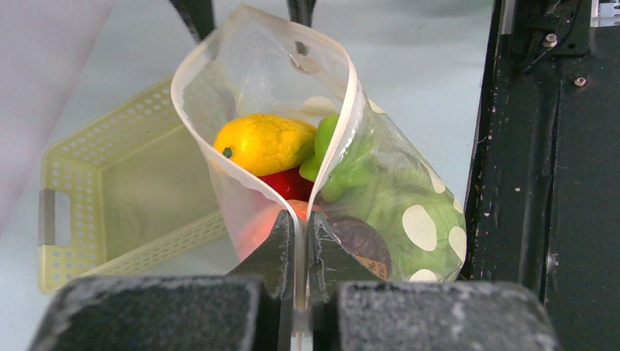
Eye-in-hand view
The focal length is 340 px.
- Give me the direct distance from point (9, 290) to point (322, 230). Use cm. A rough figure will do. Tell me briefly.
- Looks like 64 centimetres.
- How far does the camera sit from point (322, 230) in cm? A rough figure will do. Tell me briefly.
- Point (322, 230) sits about 12 centimetres away.
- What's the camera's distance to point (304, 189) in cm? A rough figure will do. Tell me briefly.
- It's about 25 centimetres away.
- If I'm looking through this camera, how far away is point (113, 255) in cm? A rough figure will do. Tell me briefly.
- It's about 47 centimetres away.
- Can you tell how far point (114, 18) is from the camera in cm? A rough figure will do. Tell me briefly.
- Somewhere near 67 centimetres.
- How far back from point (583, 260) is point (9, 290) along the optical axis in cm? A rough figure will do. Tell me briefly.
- Point (9, 290) sits 22 centimetres further back.
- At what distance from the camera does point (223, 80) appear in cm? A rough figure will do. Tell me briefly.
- Roughly 24 centimetres.
